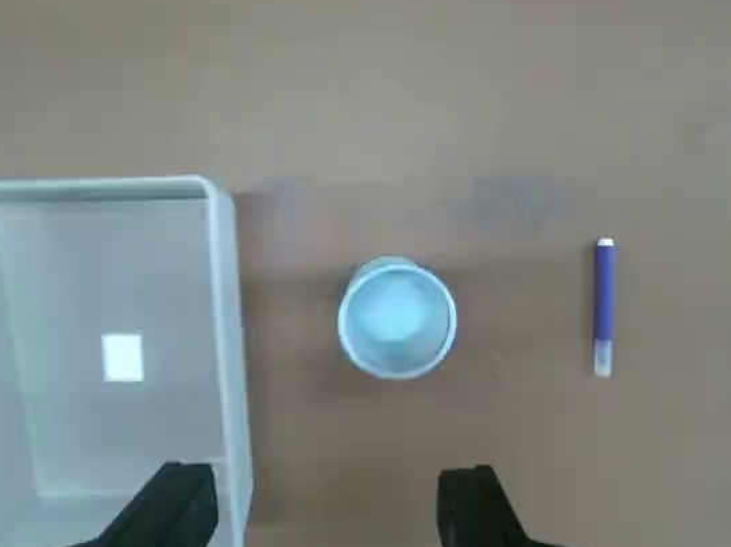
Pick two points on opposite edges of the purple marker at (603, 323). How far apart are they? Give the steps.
Physical size ≈ 13.5 cm
Edge pixels: (602, 376), (605, 237)
Size in the image = √((605 − 602)² + (376 − 237)²) = 139 px
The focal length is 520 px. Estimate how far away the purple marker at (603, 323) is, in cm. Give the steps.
Distance from the camera = focal length × physical size / size in the image = 520 × 13.5 / 139 = 50.5 cm
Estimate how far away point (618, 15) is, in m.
0.449
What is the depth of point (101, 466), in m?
0.521
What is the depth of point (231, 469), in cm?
41.6
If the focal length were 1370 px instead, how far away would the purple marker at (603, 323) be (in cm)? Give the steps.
Distance from the camera = focal length × physical size / size in the image = 1370 × 13.5 / 139 = 133.1 cm
